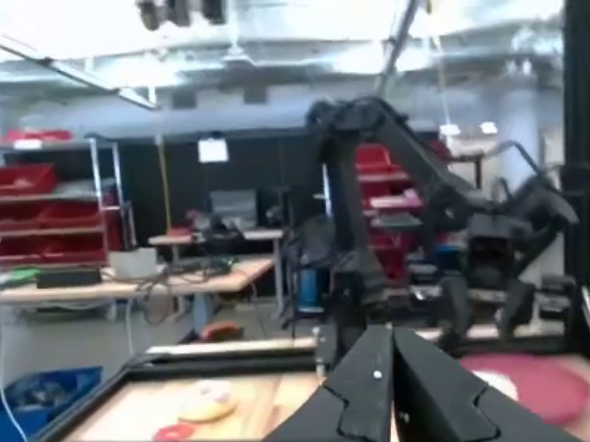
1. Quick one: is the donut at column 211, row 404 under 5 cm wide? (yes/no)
No.
